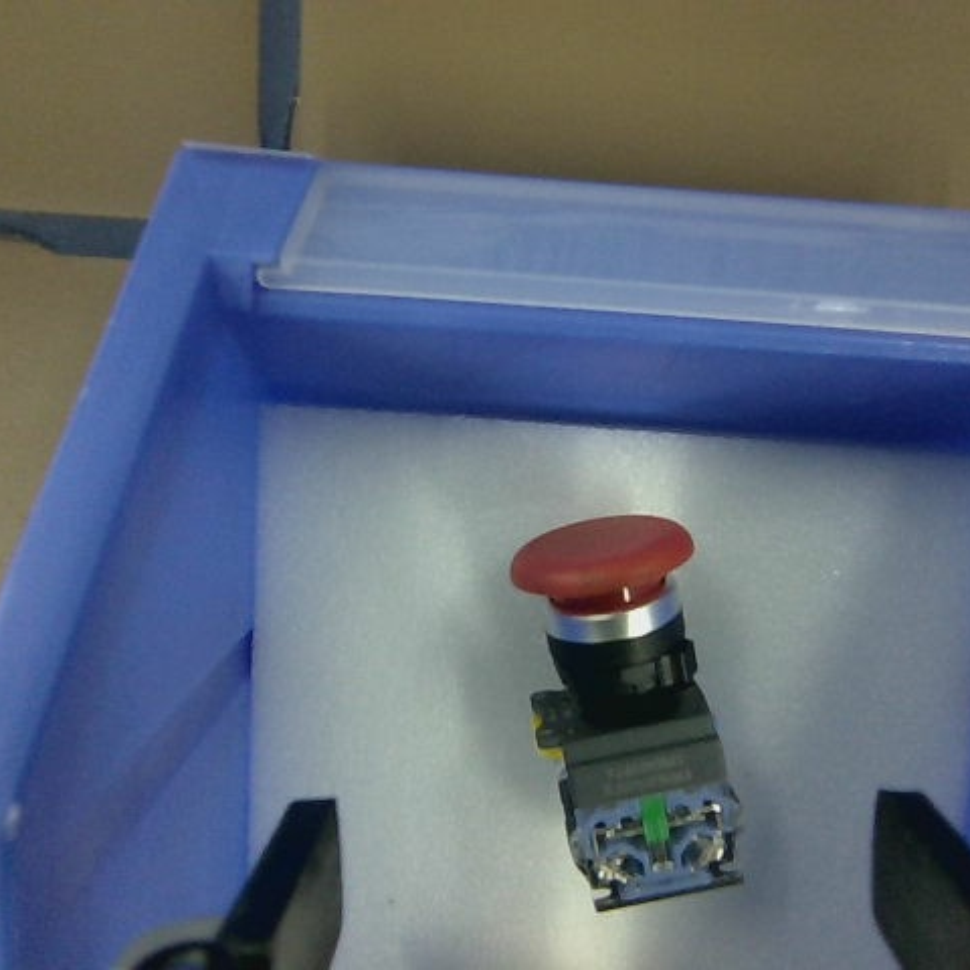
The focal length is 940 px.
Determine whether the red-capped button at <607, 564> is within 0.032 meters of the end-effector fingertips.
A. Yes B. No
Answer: B.
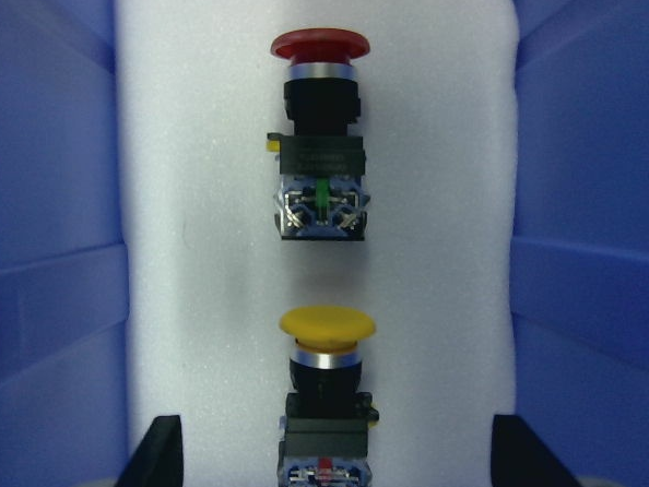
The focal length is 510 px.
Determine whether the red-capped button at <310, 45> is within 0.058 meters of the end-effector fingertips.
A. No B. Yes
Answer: A.
